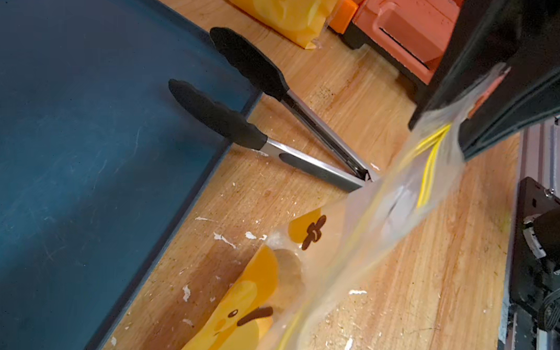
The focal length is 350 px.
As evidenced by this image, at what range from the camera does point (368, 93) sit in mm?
476

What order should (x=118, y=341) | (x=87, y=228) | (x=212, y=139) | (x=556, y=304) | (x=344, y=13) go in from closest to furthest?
1. (x=118, y=341)
2. (x=87, y=228)
3. (x=212, y=139)
4. (x=556, y=304)
5. (x=344, y=13)

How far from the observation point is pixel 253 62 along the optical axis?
381mm

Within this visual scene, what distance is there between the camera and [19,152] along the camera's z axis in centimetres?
25.3

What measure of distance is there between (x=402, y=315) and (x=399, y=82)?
31.9 cm

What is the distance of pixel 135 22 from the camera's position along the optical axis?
376 millimetres

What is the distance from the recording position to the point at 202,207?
29.4 centimetres

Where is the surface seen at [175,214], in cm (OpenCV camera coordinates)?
(-8.4, 3.1, 27.6)

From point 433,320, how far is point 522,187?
271mm

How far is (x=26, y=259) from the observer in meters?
0.217

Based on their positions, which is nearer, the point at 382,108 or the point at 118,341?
the point at 118,341

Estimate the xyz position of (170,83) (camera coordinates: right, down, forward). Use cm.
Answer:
(-10.0, -7.6, 32.2)

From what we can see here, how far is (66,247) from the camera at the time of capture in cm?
23.1

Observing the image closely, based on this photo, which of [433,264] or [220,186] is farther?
[433,264]

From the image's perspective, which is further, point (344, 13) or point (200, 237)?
point (344, 13)

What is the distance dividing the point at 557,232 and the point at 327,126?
0.914 feet

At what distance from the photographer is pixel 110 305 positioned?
0.729ft

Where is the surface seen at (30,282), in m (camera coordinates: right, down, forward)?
(-0.161, 0.065, 0.211)

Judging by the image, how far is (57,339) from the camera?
0.200 m

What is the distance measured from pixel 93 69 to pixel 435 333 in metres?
0.384

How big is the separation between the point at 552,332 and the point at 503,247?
0.305ft

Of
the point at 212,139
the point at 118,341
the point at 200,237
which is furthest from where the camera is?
the point at 212,139

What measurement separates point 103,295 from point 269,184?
0.557ft
